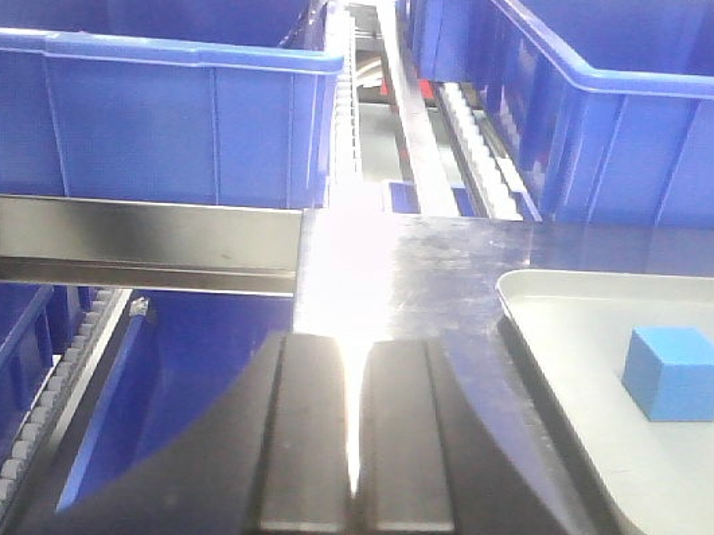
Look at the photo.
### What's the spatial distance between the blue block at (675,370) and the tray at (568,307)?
approx 12.2 centimetres

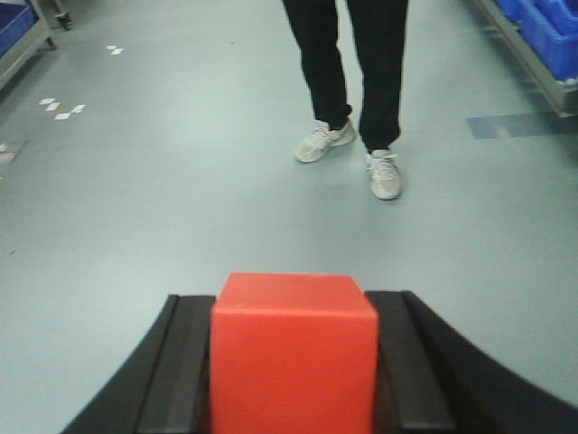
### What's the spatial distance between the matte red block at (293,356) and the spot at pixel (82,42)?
approx 335.8 centimetres

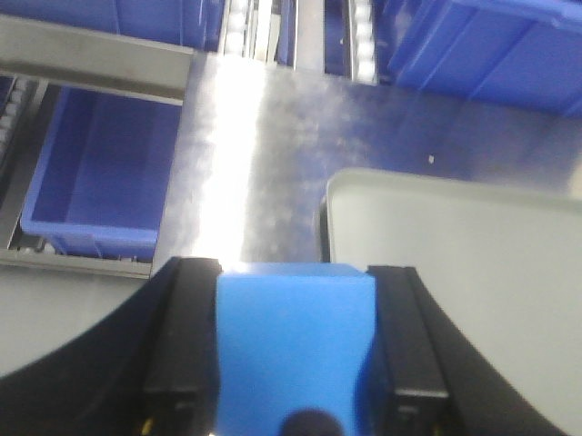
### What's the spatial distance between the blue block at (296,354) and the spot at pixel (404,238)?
approx 31.7 centimetres

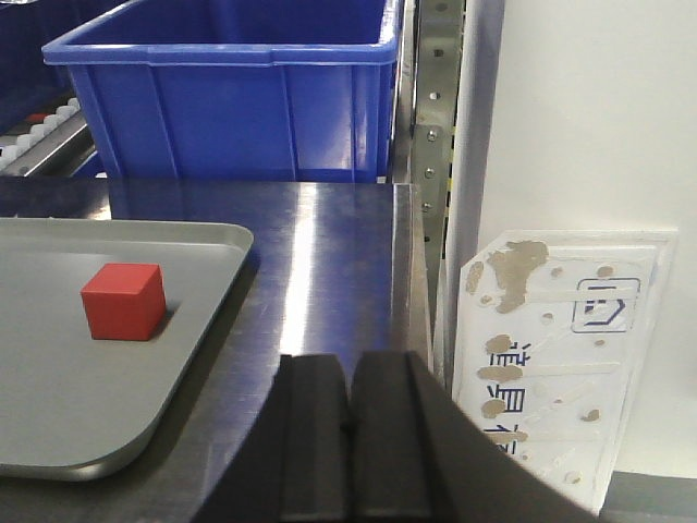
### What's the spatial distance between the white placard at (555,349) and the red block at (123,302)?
approx 71.9 centimetres

